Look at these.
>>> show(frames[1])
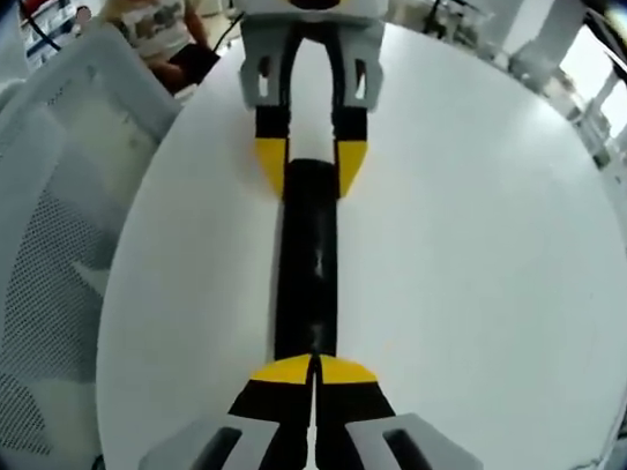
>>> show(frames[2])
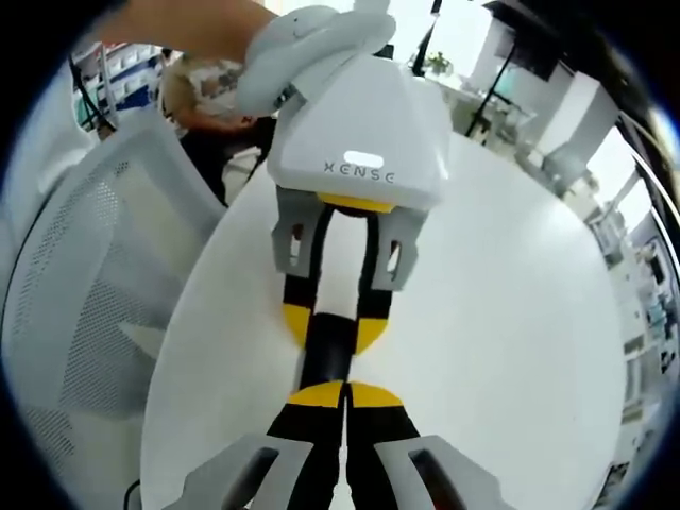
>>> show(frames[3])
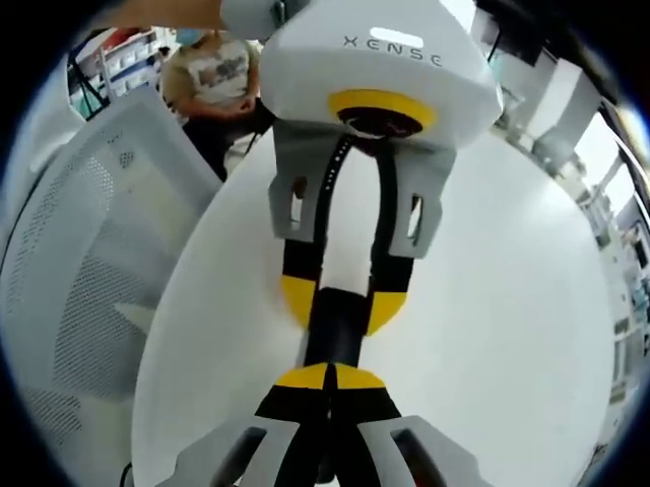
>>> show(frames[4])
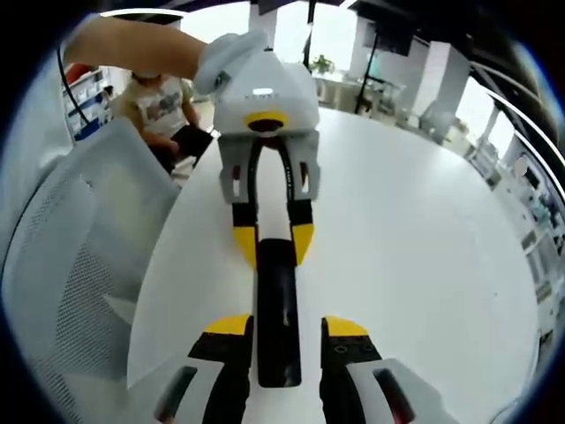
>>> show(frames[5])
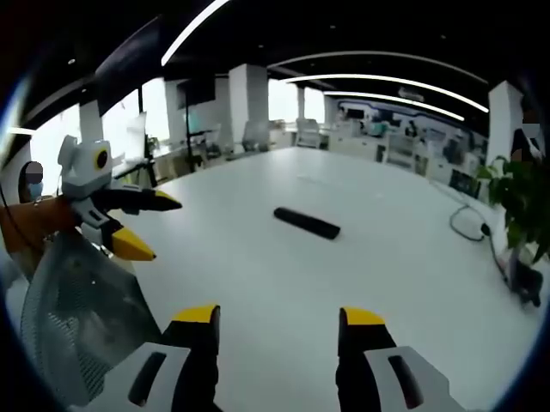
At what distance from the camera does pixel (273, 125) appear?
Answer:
about 2983mm
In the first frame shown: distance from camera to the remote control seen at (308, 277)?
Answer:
about 146mm
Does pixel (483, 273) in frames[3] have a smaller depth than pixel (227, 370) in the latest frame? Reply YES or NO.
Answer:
NO
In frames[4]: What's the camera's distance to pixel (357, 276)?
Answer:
about 195mm
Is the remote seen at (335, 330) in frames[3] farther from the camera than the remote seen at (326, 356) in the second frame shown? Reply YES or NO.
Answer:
NO
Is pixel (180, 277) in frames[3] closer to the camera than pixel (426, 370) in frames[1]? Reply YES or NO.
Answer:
NO
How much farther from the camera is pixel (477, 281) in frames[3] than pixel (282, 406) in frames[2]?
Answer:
27mm
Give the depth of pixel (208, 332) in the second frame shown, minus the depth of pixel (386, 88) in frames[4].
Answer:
-1202mm
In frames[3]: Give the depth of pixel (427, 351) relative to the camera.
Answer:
about 150mm
